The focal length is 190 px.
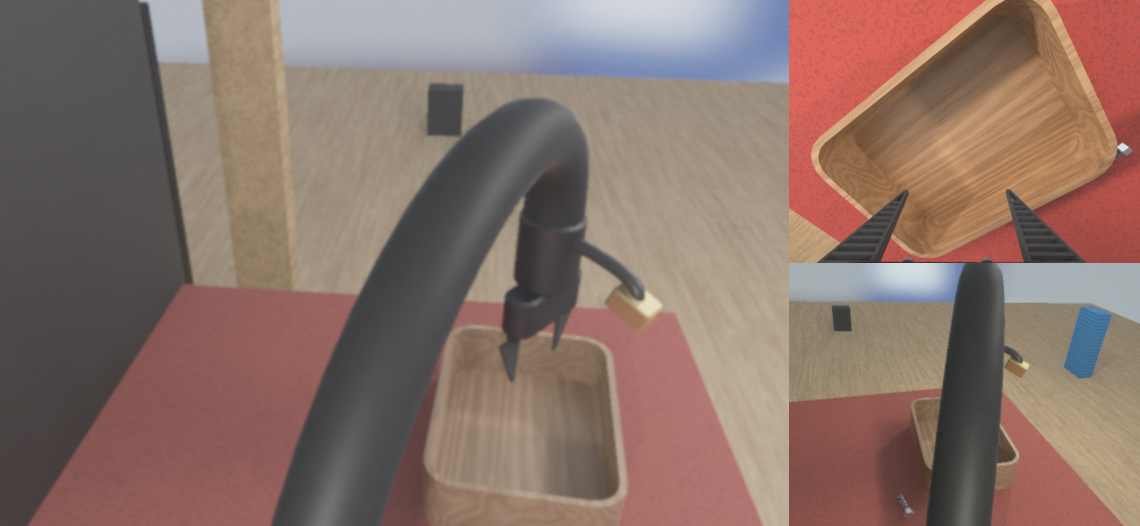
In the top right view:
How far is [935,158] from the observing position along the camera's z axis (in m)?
0.271

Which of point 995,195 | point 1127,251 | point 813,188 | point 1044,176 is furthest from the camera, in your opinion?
point 1127,251

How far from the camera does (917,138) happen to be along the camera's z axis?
260 millimetres

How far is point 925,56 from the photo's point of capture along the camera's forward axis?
0.524ft

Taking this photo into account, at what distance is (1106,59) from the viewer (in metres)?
0.224

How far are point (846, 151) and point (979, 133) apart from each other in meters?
0.175

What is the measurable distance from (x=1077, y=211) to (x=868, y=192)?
12.49 inches

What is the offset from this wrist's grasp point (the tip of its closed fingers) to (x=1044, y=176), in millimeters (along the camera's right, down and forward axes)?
(108, 10, 94)

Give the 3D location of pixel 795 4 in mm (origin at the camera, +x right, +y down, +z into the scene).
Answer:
(-187, -140, 208)

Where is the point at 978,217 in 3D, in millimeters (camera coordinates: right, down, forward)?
(19, 116, 251)

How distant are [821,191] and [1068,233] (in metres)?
0.414

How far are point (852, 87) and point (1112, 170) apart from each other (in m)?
0.382

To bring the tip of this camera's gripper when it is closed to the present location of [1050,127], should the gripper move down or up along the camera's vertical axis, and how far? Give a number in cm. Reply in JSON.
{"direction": "up", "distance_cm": 5.1}

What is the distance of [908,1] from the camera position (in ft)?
0.674

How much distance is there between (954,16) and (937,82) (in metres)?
0.075

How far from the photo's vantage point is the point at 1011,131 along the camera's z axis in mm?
255

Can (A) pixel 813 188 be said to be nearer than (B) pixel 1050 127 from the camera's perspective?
No

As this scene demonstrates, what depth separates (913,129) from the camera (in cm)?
25.6

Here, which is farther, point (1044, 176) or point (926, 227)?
point (926, 227)

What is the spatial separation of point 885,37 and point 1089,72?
9.78 inches

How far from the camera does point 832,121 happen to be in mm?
256

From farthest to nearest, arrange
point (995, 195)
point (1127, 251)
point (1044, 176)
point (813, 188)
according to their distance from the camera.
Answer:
point (1127, 251) → point (813, 188) → point (995, 195) → point (1044, 176)

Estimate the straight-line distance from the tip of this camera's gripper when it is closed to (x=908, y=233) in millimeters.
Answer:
160

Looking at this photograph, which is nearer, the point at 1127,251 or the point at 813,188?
the point at 813,188

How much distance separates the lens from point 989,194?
275 mm

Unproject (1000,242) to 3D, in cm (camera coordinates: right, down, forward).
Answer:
(6.4, 19.9, 33.4)

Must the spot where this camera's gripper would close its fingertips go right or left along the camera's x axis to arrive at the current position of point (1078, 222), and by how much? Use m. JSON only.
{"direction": "right", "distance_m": 0.197}
